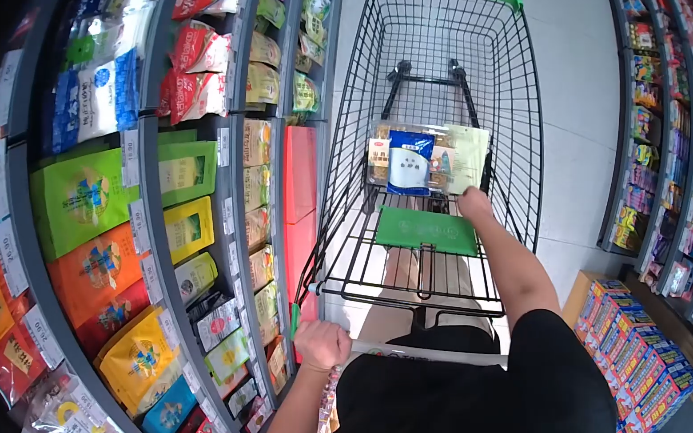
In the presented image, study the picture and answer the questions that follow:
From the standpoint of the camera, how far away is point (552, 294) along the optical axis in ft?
1.038

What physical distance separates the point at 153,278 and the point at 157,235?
84 mm

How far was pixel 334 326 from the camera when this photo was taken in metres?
0.509

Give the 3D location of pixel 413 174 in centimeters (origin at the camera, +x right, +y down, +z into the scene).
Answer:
(19.9, -13.0, 79.3)

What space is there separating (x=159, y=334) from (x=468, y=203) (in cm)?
77.3

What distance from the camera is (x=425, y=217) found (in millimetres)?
728

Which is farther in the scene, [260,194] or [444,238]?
[260,194]

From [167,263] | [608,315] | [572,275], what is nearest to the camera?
[167,263]

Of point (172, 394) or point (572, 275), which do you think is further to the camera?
point (572, 275)

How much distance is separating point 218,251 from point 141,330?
380 millimetres

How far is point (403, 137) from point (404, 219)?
0.246 meters

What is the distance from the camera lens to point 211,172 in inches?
27.02

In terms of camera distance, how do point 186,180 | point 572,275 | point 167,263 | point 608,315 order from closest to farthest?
point 167,263
point 186,180
point 608,315
point 572,275

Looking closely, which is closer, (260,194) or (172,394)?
(172,394)

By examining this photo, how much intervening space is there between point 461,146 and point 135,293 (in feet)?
3.151

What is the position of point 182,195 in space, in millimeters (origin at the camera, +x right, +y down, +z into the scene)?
(-417, -66, 602)

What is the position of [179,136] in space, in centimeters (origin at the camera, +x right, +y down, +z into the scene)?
(-47.6, -24.3, 64.9)

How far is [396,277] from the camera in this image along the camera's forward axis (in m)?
1.113

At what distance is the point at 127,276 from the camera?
0.382m

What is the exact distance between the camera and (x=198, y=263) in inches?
28.69

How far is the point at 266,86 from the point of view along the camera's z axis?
80.6 cm

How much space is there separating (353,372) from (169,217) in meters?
0.591

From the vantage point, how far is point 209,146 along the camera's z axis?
0.653m
